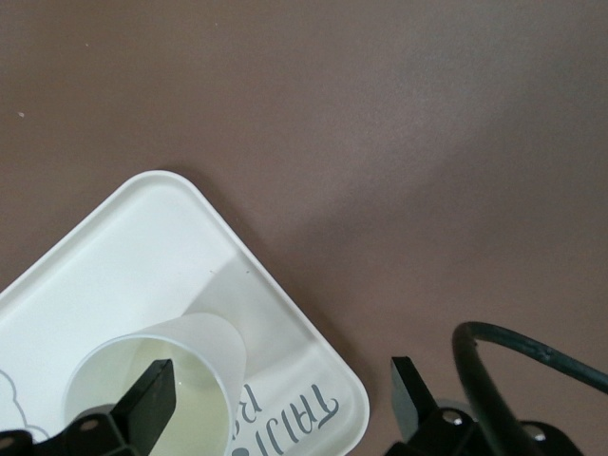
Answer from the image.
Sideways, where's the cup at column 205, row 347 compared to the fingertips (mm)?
left: 38 millimeters
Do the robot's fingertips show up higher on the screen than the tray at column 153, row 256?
no
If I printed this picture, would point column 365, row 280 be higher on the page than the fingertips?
yes
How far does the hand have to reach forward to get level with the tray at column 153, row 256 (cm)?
around 8.5 centimeters
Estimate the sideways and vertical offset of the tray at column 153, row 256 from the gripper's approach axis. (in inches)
left: 3.5 inches / up: 1.3 inches
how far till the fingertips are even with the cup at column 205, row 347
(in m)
around 0.014 meters
